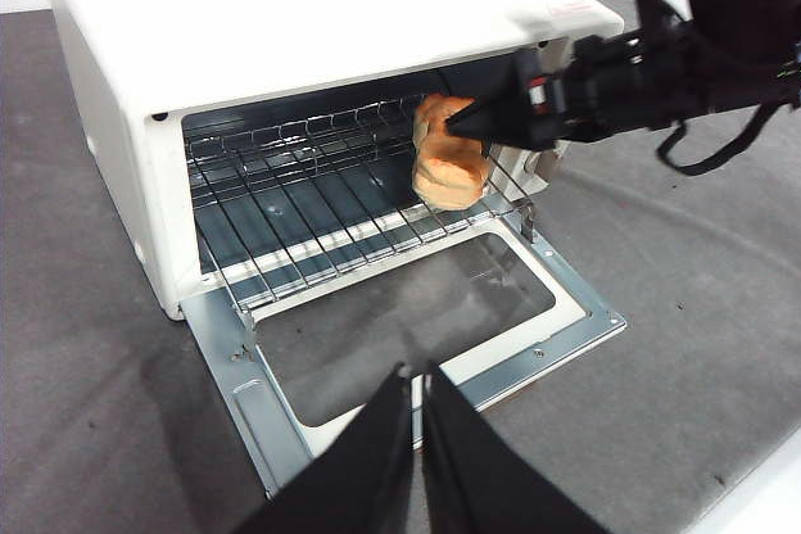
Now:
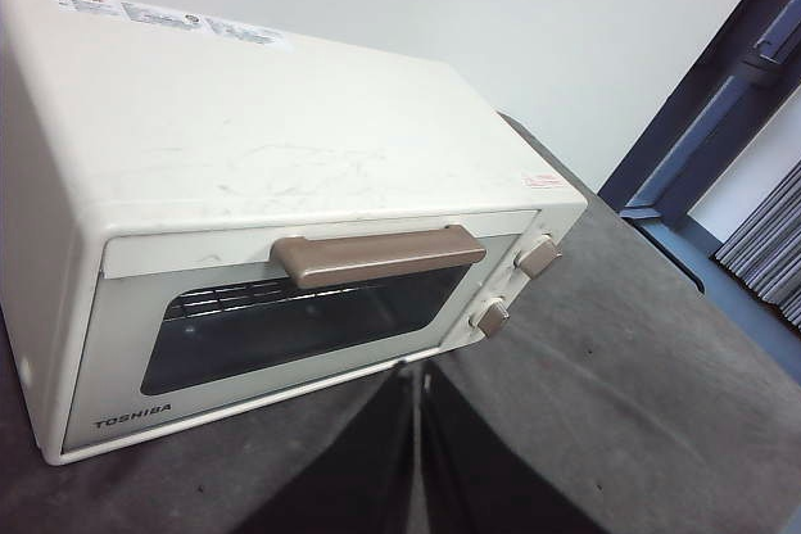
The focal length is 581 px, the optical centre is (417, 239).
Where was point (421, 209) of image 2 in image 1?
[428, 54]
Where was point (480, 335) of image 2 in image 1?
[542, 183]
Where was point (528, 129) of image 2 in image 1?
out of view
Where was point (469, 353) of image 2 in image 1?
[536, 202]
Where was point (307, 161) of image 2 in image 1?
[313, 29]
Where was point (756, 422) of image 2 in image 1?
out of view
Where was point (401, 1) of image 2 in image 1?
out of view
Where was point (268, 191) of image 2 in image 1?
[277, 60]
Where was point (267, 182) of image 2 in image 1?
[275, 52]
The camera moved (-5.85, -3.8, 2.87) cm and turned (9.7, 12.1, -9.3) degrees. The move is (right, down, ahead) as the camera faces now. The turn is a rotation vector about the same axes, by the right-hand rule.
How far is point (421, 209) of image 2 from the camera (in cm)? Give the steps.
Same point in image 1: (428, 54)
Lens distortion: small
Corrected for the turn = (428, 54) rotated by (-9.7, -12.1, 9.3) degrees = (328, 150)
Shift in x = 328 - 421 = -93 px
Pixels from centre = 328 - 417 = -89 px
Depth = (focal length * move right - pixels from centre * move ahead) / shift = (581 * (-5.85) - (-89) * 2.87) / (-93) = (-3398.85 - (-255.43)) / (-93) = -3143.42 / (-93) = 33.8 cm
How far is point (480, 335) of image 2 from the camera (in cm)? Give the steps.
Same point in image 1: (542, 183)
Lens distortion: small
Corrected for the turn = (542, 183) rotated by (-9.7, -12.1, 9.3) degrees = (417, 292)
Shift in x = 417 - 480 = -63 px
Pixels from centre = 417 - 417 = 0 px
Depth = (focal length * move right - pixels from centre * move ahead) / shift = (581 * (-5.85) - 0 * 2.87) / (-63) = (-3398.85 - 0) / (-63) = -3398.85 / (-63) = 53.9 cm
